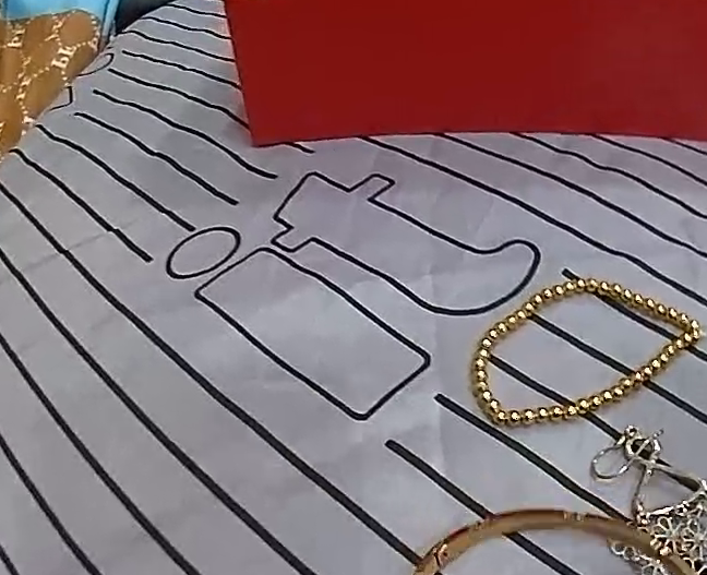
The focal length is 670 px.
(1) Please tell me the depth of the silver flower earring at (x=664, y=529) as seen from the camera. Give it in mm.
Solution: Approximately 131 mm.
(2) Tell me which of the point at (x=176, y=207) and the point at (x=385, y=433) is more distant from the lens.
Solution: The point at (x=176, y=207) lies farther out.
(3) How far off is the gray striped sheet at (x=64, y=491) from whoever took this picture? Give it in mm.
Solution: 168 mm or so.
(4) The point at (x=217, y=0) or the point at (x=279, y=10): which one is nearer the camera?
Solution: Closer: the point at (x=279, y=10)
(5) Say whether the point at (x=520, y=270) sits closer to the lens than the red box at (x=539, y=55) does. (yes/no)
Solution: Yes.
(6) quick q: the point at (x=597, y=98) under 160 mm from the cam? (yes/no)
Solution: No.
